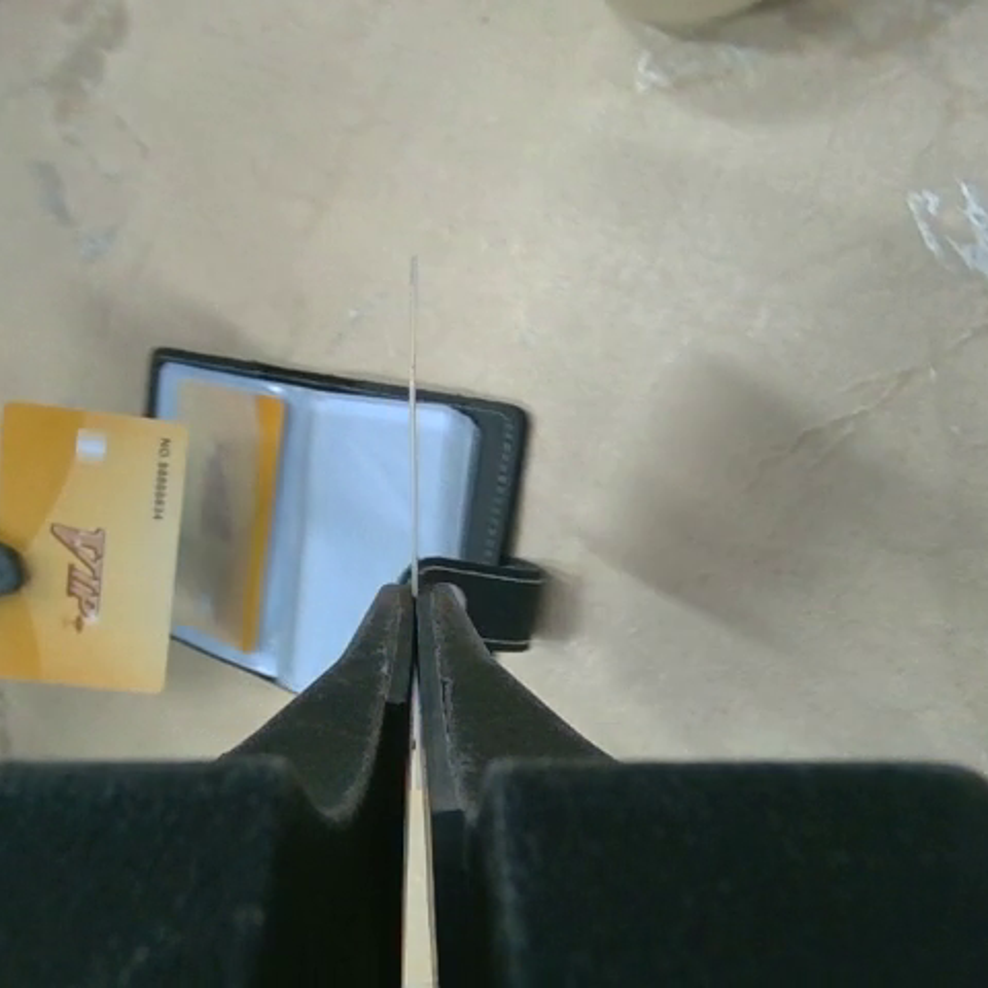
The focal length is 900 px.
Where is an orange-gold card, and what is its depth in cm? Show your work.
Position in the image: (89, 478)
Edges: (75, 684), (95, 411)
Apparent size = √((95 − 75)² + (684 − 411)²) = 274 px
Real size ≈ 8.3 cm
Distance = focal length × real size / apparent size = 900 × 8.3 / 274 = 27.3 cm
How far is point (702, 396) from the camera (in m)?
0.213
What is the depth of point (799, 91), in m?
0.198
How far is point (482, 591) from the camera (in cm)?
21.9
